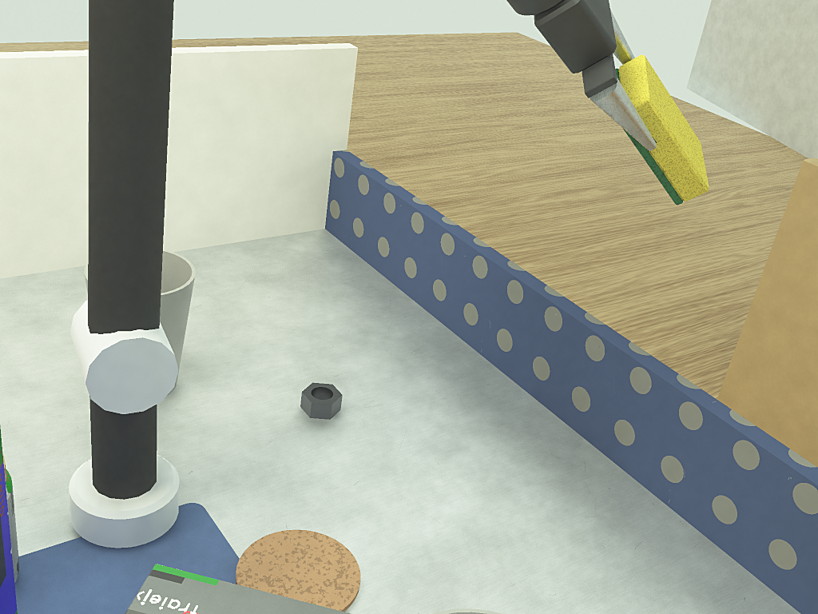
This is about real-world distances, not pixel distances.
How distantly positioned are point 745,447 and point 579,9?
35.6cm

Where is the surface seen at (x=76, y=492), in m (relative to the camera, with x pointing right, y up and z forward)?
(-0.238, -0.132, 0.666)

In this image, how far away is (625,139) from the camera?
4.594 meters

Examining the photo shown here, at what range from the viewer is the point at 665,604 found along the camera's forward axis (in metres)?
0.699

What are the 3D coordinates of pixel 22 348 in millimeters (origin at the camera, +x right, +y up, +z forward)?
(-362, -39, 873)

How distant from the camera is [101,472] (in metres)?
0.657

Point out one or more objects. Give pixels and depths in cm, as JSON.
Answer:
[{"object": "sponge", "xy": [668, 133], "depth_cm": 70.4}, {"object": "coaster", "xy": [301, 568], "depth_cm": 67.3}]

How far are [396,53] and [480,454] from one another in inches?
192.78

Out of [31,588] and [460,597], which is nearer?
[31,588]

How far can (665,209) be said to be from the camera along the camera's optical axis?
3.818 m

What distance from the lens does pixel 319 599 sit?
65.1cm

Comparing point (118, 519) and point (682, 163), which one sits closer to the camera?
point (118, 519)

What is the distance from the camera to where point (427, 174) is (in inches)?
149.40

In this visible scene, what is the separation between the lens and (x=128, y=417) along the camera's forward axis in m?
0.633

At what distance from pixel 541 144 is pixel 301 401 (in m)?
3.668

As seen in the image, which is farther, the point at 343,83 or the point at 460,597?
the point at 343,83

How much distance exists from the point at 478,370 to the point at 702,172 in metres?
0.315

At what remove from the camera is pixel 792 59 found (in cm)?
483.0
